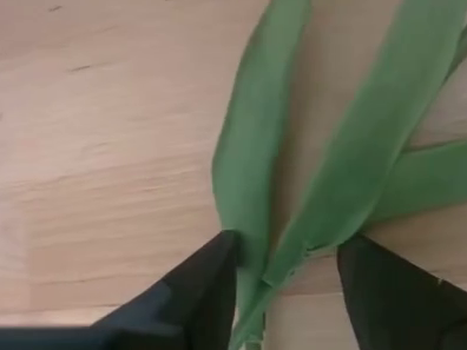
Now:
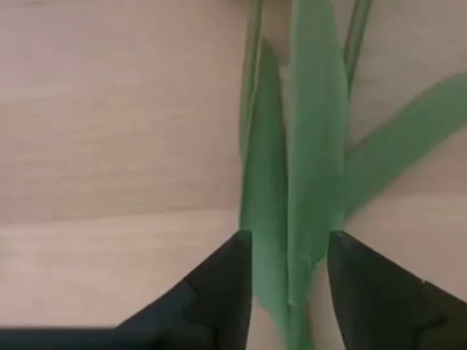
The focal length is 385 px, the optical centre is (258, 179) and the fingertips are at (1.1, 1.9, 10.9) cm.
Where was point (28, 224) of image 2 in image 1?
[83, 308]
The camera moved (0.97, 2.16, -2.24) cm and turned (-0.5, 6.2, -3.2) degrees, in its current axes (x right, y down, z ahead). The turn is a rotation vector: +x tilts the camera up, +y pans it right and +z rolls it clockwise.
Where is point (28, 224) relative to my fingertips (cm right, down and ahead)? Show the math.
Same point in image 1: (83, 308)
Lens distortion: small
Without the rotation = (83, 308) rotated by (0.5, -6.2, 3.2) degrees = (23, 300)
Shift in y = 300 − 224 = 76 px
Pixels from centre = 300 − 179 = 121 px
Depth = (focal length × move down − pixels from centre × move ahead) / shift = (385 × 2.16 − 121 × (-2.24)) / 76 = (831.6 − (-271.04)) / 76 = 1102.64 / 76 = 14.5 cm
Right of the camera = (x − centre x) × depth / focal length = (28 − 258) × 14.5 / 385 = -8.7 cm
Down from the camera = (y − centre y) × depth / focal length = (224 − 179) × 14.5 / 385 = 1.7 cm
From the fingertips = (right, down, depth) − fingertips = (-8.7, 1.7, 14.5) − (1.1, 1.9, 10.9) = (-9.8, -0.2, 3.6) cm
If I closed now, would that point be between the fingertips? no
